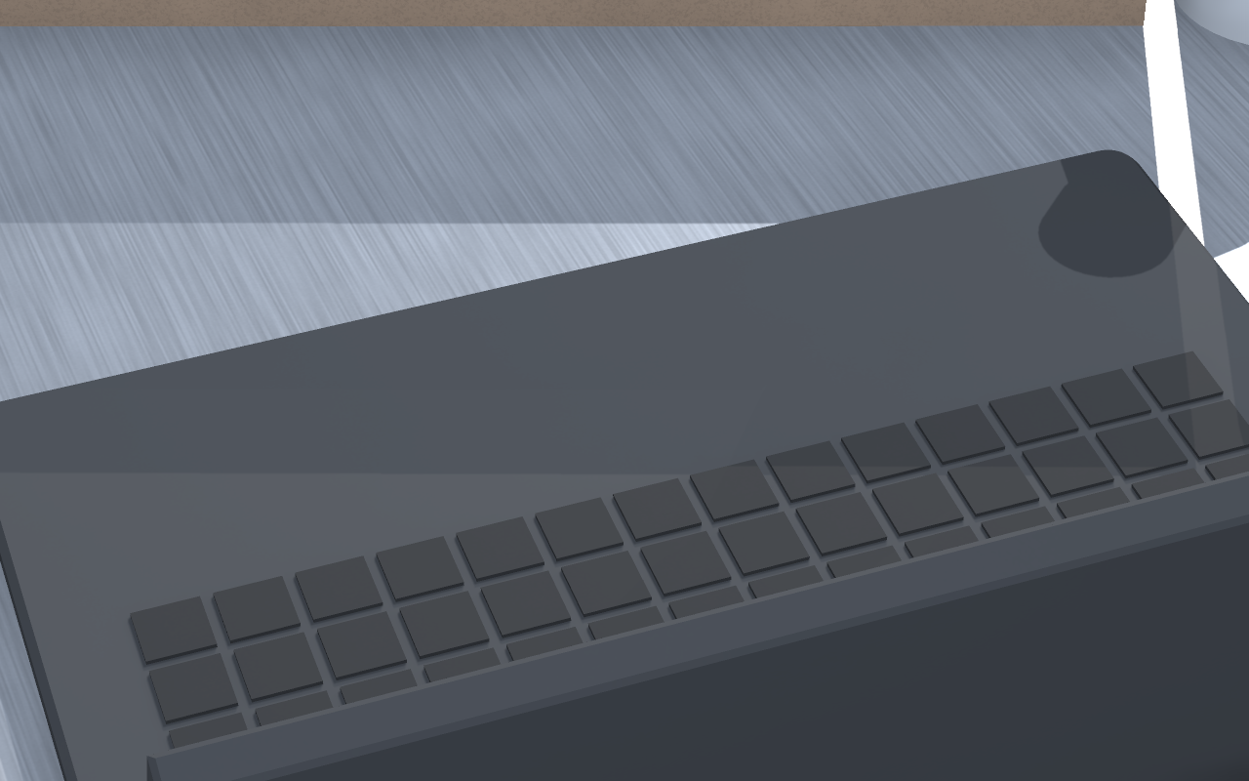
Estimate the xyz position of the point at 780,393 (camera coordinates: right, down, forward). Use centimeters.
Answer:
(3.7, 0.1, 77.1)

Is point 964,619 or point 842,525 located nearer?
point 964,619

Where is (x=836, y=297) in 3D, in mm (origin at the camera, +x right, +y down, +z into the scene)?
(53, -23, 799)

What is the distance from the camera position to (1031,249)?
81.2 centimetres

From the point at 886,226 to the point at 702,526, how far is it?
0.398 ft

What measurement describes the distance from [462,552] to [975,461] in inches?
4.83

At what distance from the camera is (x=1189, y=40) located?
90.2 cm

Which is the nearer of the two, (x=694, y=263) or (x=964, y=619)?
(x=964, y=619)

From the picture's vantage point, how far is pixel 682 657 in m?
0.471

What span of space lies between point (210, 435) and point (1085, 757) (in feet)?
0.819

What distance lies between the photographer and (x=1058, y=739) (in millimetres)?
586

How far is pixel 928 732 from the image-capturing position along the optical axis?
1.807ft

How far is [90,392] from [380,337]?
72mm

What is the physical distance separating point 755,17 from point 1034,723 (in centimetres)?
37.9

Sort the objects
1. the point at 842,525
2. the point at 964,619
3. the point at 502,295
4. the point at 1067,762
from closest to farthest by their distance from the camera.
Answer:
the point at 964,619 < the point at 1067,762 < the point at 842,525 < the point at 502,295

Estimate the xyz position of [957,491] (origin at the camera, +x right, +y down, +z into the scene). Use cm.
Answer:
(7.7, 2.3, 74.4)

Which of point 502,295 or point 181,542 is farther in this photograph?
point 502,295

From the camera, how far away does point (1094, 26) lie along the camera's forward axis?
0.908m

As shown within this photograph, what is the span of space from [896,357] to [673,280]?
62mm

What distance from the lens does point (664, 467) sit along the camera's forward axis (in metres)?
0.752

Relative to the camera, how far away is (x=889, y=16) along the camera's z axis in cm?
90.7

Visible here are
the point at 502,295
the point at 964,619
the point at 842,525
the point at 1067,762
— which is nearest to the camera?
the point at 964,619

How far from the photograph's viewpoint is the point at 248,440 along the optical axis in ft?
2.497
